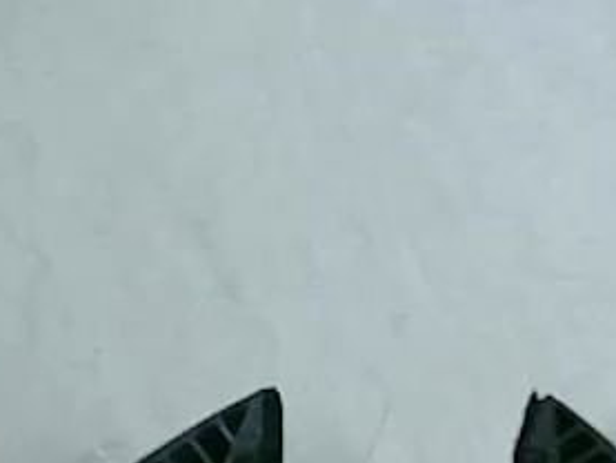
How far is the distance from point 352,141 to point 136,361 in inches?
2.79

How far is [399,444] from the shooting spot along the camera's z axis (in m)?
0.197

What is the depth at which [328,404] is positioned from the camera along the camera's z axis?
8.02 inches

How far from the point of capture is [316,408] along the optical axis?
0.203 m

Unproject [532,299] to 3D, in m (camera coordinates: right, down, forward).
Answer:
(0.047, 0.014, 0.208)

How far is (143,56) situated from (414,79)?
0.228 feet

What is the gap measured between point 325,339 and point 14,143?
9.7 cm

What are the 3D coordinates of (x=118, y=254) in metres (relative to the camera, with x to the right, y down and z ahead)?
(-0.043, 0.005, 0.230)

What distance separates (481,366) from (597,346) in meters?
0.023

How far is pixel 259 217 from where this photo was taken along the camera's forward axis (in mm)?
229

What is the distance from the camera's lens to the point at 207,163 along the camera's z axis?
23.9 centimetres

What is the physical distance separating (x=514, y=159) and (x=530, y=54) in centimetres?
2.9

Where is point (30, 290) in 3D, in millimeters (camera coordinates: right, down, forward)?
(-63, 13, 229)

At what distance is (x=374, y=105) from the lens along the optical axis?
0.788ft

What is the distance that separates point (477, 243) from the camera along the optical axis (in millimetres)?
217

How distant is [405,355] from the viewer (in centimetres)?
20.6

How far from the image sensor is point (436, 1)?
253 millimetres
